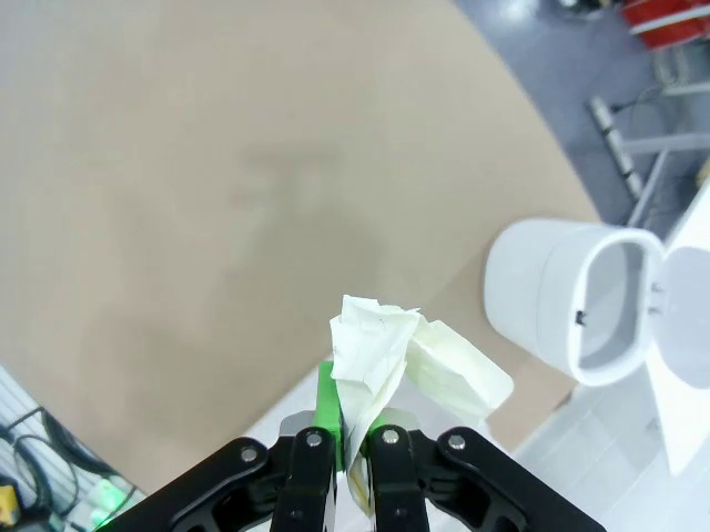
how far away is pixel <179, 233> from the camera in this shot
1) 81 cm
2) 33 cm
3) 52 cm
2

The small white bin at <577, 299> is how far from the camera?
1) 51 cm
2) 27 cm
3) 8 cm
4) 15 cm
2

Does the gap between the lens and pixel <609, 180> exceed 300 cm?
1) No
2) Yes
1

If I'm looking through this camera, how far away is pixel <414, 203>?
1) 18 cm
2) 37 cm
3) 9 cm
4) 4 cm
2

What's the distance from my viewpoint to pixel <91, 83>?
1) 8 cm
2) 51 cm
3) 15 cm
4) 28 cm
4

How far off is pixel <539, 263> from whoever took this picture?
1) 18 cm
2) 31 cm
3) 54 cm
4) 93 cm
2

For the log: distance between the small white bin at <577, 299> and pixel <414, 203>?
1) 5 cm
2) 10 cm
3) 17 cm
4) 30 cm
3

